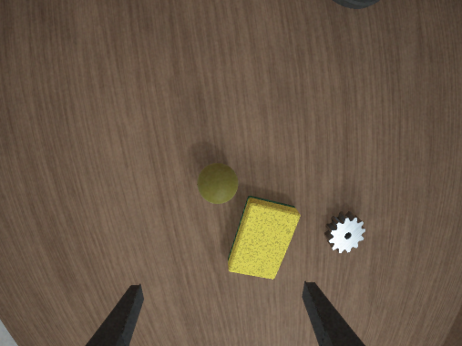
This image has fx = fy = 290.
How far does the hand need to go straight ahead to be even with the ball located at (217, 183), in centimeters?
I'd say 16.2 centimeters.
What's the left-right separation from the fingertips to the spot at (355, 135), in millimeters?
157 millimeters to the right, roughly.
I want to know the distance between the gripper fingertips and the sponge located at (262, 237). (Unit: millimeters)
Around 199 millimeters, I'd say.
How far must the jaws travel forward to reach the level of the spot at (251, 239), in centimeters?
Still 18.0 centimeters.
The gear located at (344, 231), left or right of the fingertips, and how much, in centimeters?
Best guess: 15.1 centimeters to the right.
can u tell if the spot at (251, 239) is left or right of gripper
Pretty sure it's right.
